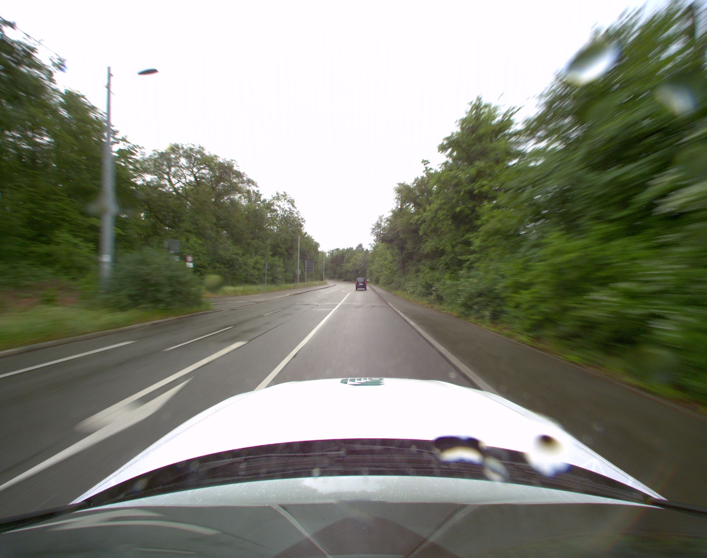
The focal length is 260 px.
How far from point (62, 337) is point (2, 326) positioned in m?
1.02

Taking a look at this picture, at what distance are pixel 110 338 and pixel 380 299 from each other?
16.7 meters

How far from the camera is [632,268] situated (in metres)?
4.12

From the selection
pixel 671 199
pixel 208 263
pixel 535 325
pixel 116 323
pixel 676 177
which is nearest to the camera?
pixel 671 199

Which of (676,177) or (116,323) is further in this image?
(116,323)

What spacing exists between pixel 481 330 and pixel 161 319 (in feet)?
36.9

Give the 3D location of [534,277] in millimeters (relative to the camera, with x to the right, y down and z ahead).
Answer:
(3805, 0, 5709)

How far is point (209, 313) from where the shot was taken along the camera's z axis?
12636 millimetres

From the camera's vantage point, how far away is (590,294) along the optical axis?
4257 millimetres

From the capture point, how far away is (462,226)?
14075mm

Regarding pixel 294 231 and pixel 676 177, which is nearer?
pixel 676 177

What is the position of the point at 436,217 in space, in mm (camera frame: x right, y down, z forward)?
(4431, -3348, 15040)

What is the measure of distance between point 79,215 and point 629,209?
28261mm

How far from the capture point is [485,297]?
28.5 ft

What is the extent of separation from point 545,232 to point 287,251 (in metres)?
46.5

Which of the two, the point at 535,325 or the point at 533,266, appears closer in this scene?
the point at 533,266

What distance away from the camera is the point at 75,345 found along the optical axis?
6.66 meters

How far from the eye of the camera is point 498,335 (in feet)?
22.3

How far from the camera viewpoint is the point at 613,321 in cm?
403

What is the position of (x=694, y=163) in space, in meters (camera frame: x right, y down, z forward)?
(4.46, -1.49, 3.52)

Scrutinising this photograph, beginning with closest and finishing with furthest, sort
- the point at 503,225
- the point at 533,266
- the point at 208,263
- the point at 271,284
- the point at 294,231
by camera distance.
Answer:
the point at 533,266 → the point at 503,225 → the point at 208,263 → the point at 271,284 → the point at 294,231

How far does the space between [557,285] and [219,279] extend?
86.7ft

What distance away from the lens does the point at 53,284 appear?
13.0m
